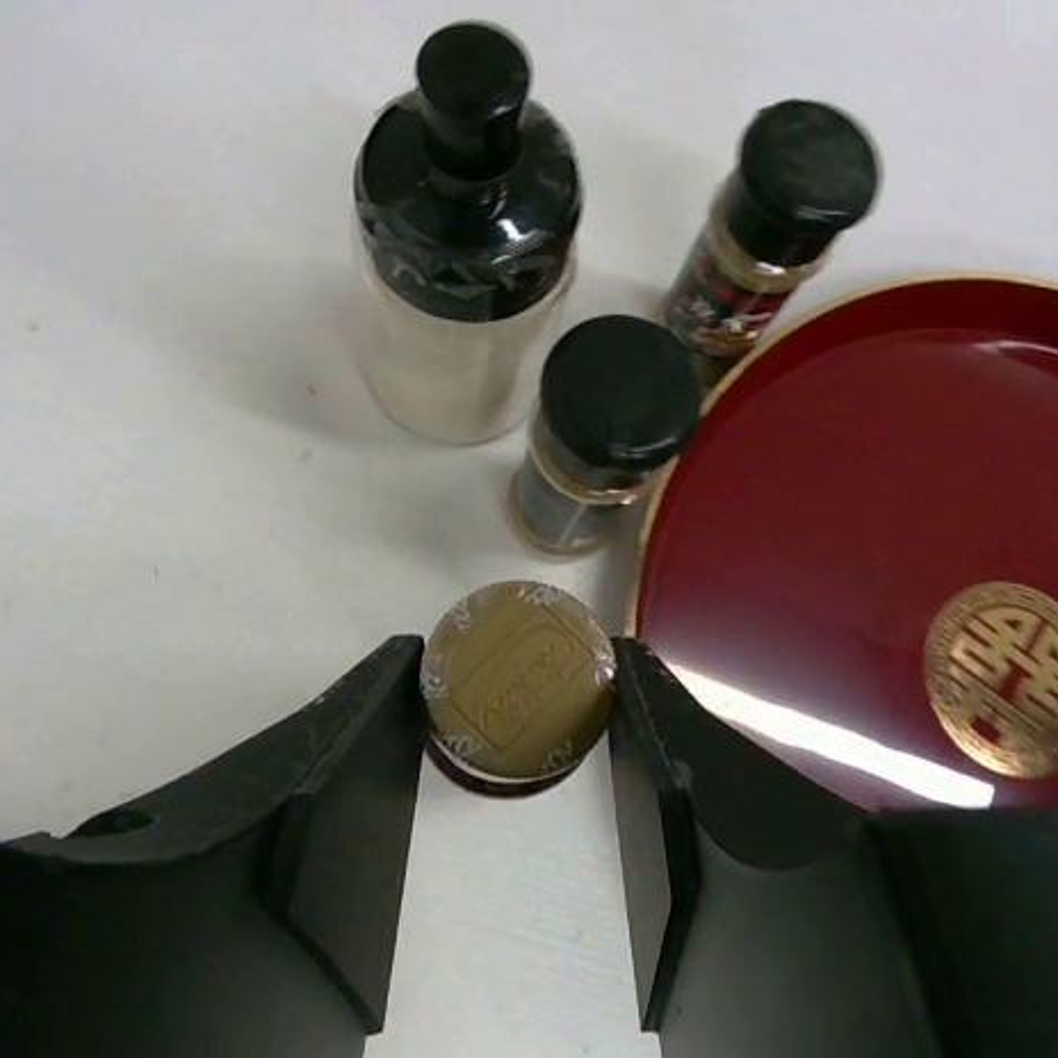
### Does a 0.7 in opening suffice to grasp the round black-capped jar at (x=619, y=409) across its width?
no

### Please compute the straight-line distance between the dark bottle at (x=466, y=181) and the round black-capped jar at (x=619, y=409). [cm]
6.4 cm or so.

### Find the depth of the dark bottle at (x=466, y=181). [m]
It's roughly 0.206 m from the lens.

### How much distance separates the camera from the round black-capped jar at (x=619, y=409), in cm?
21.7 cm from the camera.

